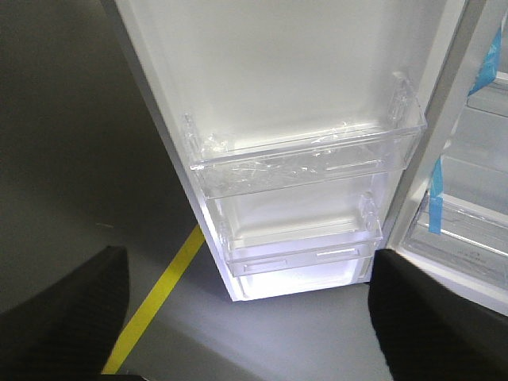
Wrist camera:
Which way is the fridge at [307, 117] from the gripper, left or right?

Right

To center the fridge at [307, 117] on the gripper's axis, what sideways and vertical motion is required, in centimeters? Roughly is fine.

Right: 8 cm, down: 4 cm

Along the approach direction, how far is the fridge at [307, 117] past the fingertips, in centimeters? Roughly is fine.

41 cm

